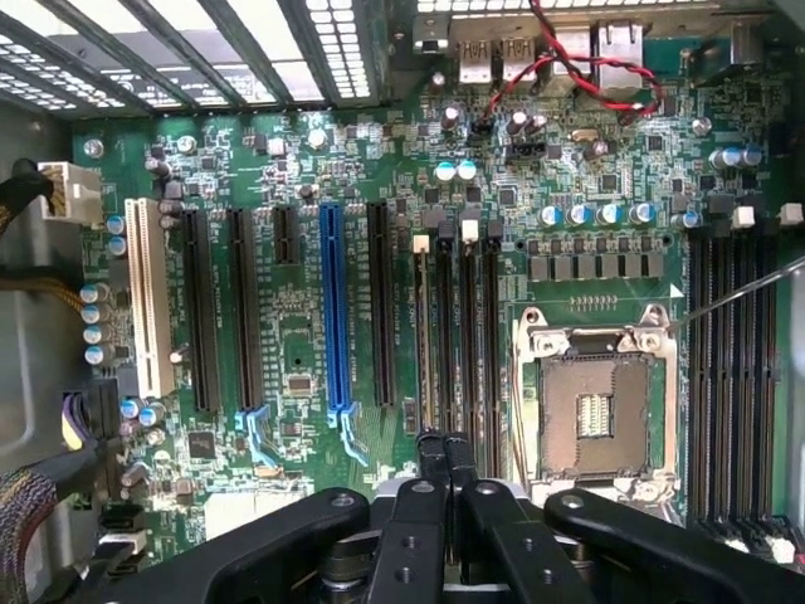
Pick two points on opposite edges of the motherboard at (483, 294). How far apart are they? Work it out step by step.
True size ≈ 28.0 cm
Edges: (89, 323), (715, 278)
Apparent size = √((715 − 89)² + (323 − 278)²) = 628 px
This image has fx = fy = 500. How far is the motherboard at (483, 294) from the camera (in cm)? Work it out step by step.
Depth = focal length × true size ÷ apparent size = 500 × 28.0 ÷ 628 = 22.3 cm
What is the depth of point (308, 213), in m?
0.221
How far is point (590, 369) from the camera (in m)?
0.223
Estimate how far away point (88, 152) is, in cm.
21.7
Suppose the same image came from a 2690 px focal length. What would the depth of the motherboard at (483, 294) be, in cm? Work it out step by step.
Depth = focal length × true size ÷ apparent size = 2690 × 28.0 ÷ 628 = 119.9 cm
